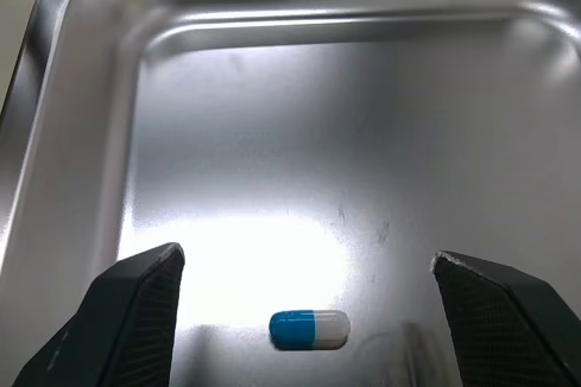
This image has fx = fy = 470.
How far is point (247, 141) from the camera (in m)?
0.146
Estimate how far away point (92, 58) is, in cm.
14.8
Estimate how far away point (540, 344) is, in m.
0.065
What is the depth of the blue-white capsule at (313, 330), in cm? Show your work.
Real size ~ 2.0 cm
Opposite edges: (270, 330), (348, 330)
Apparent size = 348 - 270 = 78 px
Depth = focal length * real size / apparent size = 470 * 2.0 / 78 = 12.1 cm
